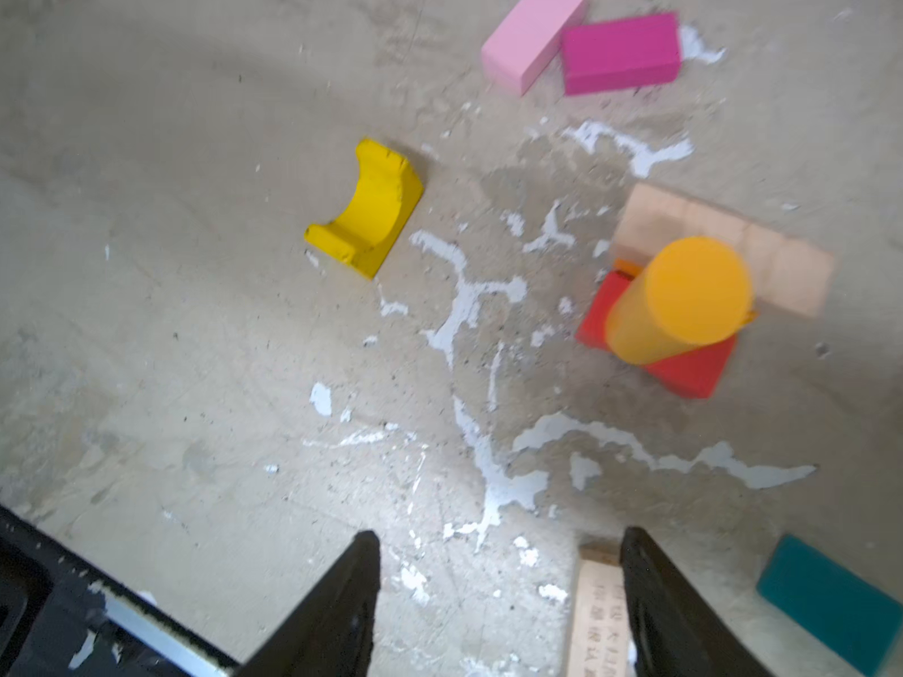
If paint floods the photo upward from the bottom, does the magenta block seen at (x=617, y=55) stay clear of it longer than the orange cylinder seen at (x=681, y=307)? yes
Suppose the photo is turned upside down. Does the magenta block seen at (x=617, y=55) end up nearer the bottom than the orange cylinder seen at (x=681, y=307)? yes
Which border of the image, left or right, is nearer to the magenta block seen at (x=617, y=55)? right
